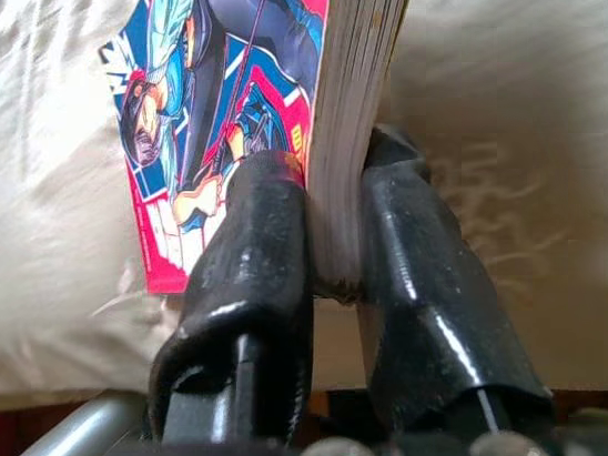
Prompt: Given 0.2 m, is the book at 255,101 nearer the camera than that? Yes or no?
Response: Yes.

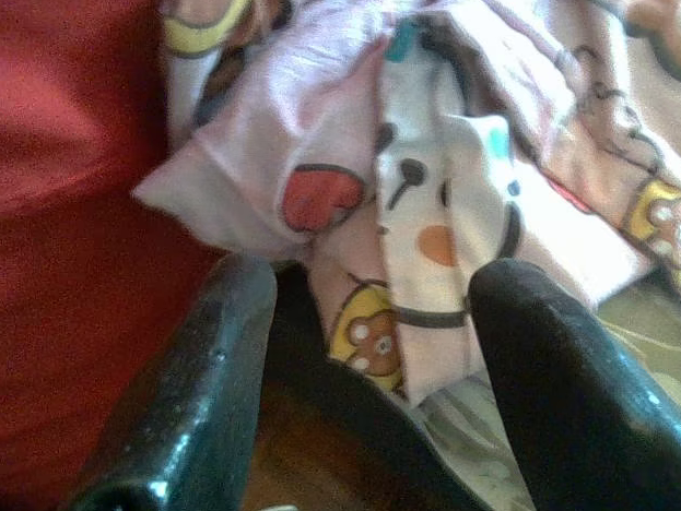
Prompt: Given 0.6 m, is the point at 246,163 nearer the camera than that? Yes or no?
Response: Yes.

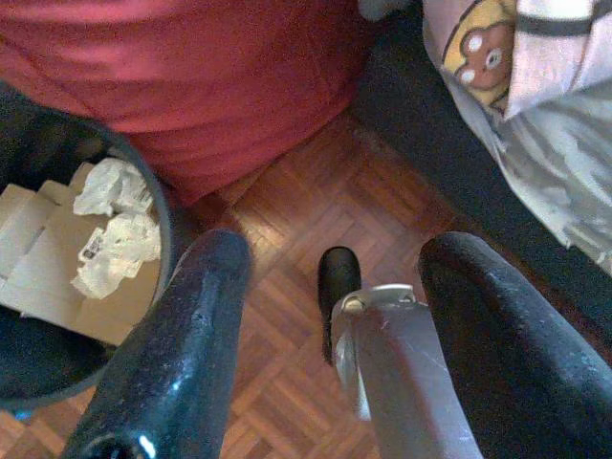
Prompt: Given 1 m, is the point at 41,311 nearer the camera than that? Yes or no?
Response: Yes.

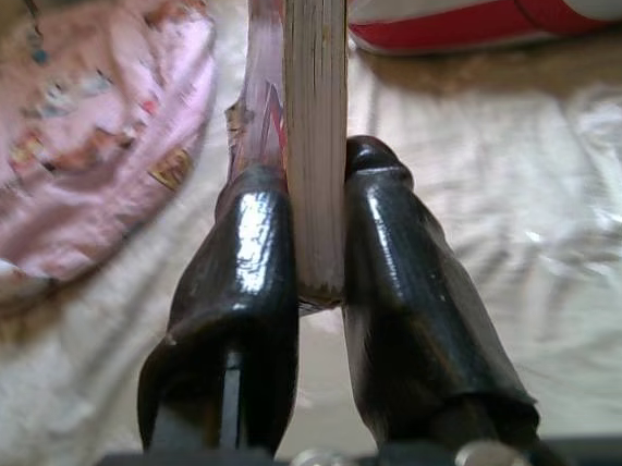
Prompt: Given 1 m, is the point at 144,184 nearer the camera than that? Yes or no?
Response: Yes.

